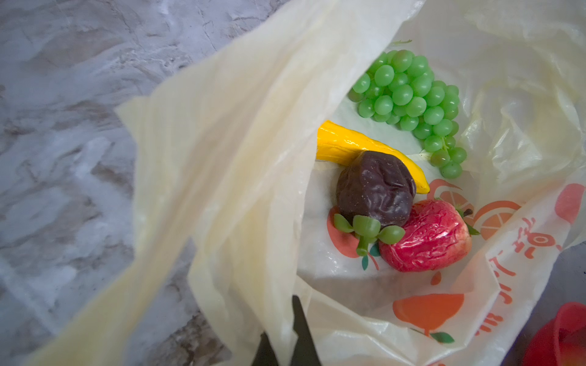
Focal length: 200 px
- Range to the dark brown fruit located at 376,189?
- 13.9 cm
- Work out how far pixel 179,251 is from the camera's viewpoint.
- 12.4 cm
- How much further from the lens than pixel 237,354 is the yellow banana located at 342,142?
- 4.9 cm
- What is the depth value of the strawberry located at 428,237?
- 14.6 cm
- Under 6.1 cm from the camera, pixel 271,304?
- no
- Which of these two is further from the camera: pixel 117,255, pixel 297,309?
- pixel 117,255
